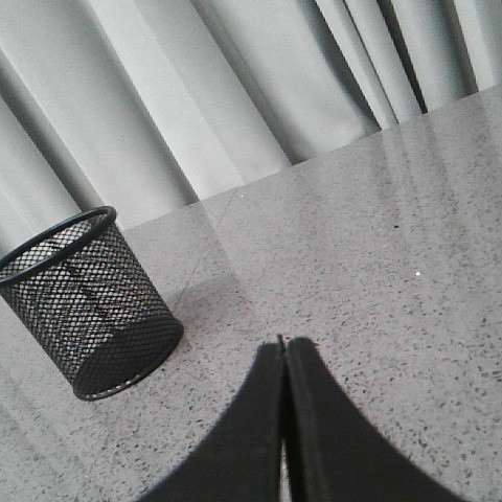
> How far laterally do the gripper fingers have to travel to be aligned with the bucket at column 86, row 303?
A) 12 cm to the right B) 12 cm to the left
B
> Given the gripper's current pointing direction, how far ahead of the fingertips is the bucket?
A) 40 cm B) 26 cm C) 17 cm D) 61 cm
C
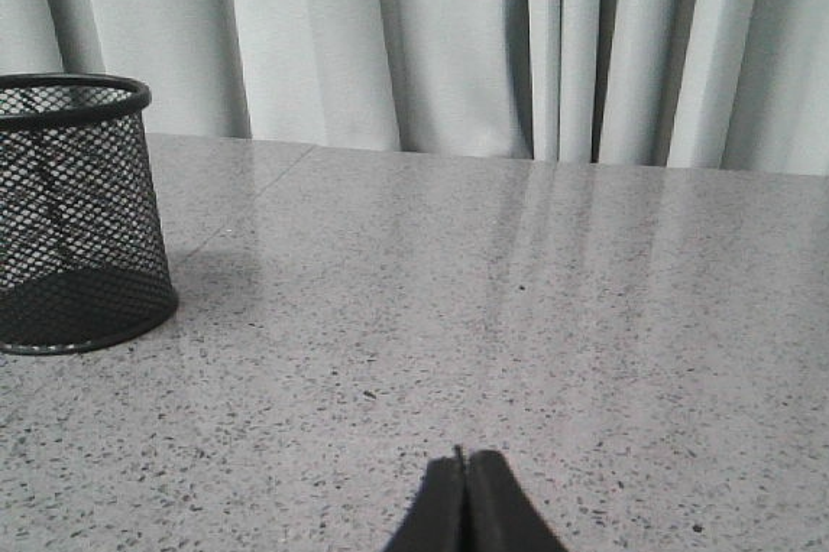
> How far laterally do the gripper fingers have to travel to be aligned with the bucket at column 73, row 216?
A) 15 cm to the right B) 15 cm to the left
B
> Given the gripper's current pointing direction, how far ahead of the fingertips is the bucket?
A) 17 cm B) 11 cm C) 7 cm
A
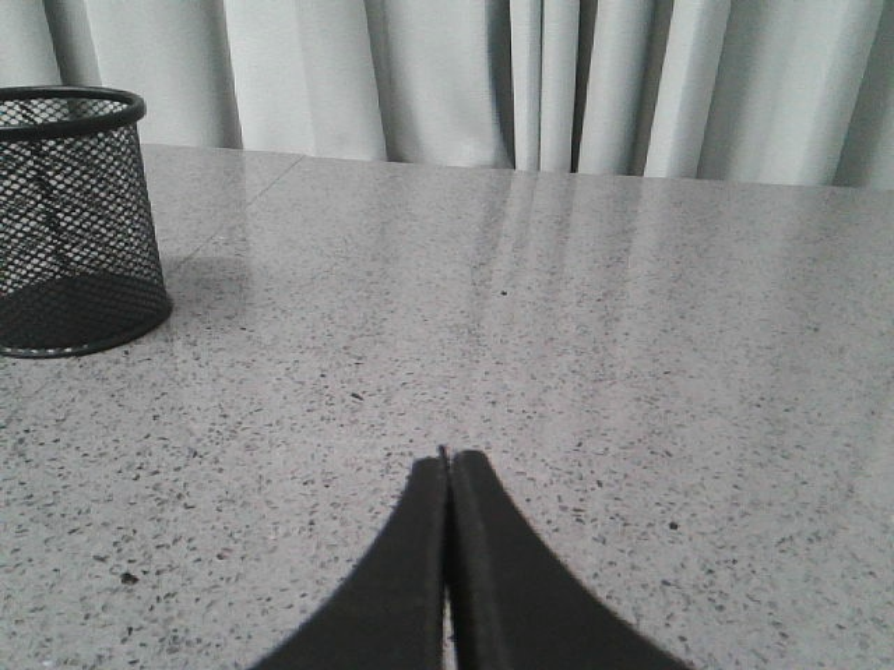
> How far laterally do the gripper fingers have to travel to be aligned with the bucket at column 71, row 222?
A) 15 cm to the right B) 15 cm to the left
B
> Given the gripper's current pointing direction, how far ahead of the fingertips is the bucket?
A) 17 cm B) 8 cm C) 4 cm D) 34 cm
A
